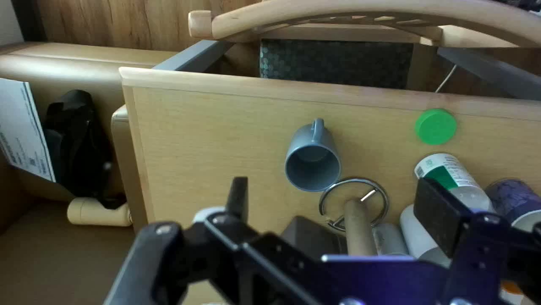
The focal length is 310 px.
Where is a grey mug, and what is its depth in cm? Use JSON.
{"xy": [312, 161], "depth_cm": 56.1}
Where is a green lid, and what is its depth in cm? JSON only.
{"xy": [435, 126], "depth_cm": 50.8}
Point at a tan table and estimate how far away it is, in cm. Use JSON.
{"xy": [211, 140], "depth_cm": 57.3}
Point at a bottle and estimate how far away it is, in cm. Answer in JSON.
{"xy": [446, 167], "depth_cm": 49.8}
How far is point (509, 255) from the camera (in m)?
0.102
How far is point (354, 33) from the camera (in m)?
0.761
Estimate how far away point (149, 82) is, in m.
0.534
